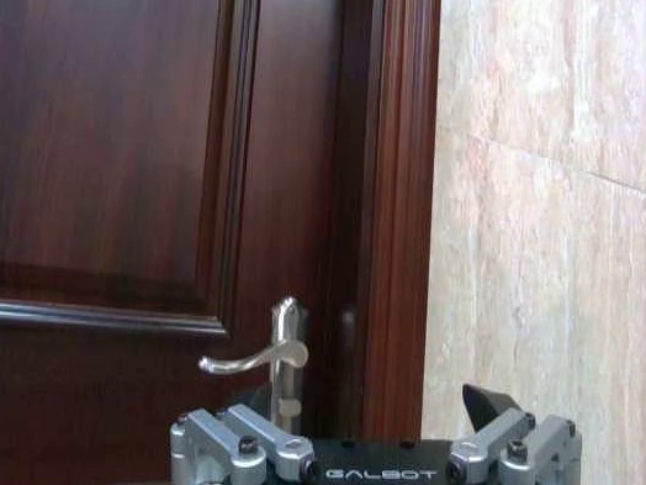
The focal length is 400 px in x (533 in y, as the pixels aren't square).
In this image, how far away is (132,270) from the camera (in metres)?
0.443

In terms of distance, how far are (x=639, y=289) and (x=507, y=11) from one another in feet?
1.184

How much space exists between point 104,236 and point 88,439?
0.157m

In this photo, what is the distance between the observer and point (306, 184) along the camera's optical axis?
50.8 cm

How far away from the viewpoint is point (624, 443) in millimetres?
529

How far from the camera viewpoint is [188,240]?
46.2cm

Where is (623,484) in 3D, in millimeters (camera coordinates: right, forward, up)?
(419, 523, -253)

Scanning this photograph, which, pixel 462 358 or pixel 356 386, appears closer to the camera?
pixel 356 386

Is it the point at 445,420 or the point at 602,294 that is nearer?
the point at 445,420

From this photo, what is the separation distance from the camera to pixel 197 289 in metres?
0.462

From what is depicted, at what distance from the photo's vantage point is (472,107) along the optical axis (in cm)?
47.9

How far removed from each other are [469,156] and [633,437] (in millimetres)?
396

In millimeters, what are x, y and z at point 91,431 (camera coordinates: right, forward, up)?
(-234, 418, -144)

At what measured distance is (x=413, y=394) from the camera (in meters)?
0.406

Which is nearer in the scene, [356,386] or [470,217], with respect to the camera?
[356,386]

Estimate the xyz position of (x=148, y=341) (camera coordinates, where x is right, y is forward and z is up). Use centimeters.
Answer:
(-18.6, 43.9, -7.9)

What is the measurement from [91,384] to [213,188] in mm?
199

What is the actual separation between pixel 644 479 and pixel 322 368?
1.599 ft

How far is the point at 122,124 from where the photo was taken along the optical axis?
450mm

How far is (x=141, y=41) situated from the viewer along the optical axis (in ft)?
1.514

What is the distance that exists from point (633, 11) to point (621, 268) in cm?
30.0
